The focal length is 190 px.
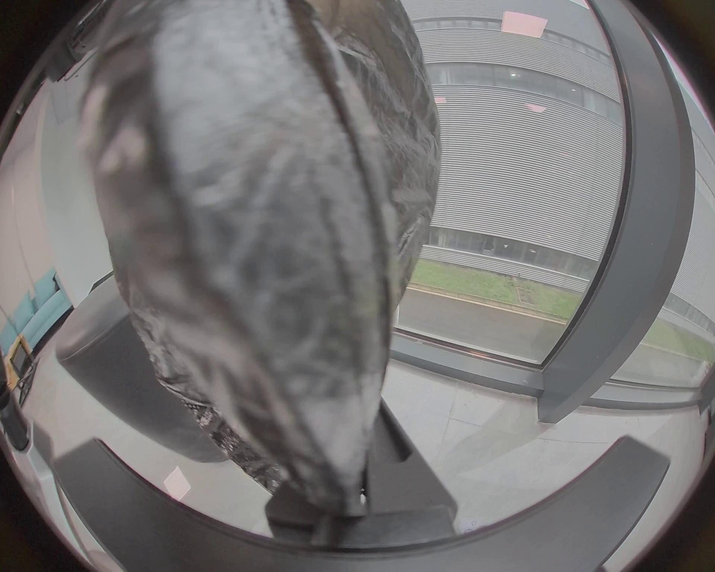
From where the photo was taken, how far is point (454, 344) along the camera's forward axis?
56.7cm

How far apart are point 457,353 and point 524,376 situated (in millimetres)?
223

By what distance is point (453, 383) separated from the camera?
509 millimetres

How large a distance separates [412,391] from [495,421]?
0.833 ft

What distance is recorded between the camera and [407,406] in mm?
469

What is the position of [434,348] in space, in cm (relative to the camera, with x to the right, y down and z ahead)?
(24.3, 19.6, 57.3)

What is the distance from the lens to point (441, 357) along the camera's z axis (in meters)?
0.542

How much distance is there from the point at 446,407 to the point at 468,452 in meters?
0.135

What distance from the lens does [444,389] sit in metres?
0.498

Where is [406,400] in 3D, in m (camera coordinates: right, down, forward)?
(0.135, 0.318, 0.485)

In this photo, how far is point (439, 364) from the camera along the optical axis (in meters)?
0.524

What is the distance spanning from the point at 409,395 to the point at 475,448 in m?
0.229

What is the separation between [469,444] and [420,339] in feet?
1.124

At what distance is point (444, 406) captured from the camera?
45.4 cm

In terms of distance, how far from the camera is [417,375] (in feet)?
1.806

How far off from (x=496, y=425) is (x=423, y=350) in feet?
1.011

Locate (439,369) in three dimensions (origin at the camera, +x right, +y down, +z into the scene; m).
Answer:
(0.247, 0.252, 0.532)

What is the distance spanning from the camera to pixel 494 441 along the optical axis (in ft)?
1.122
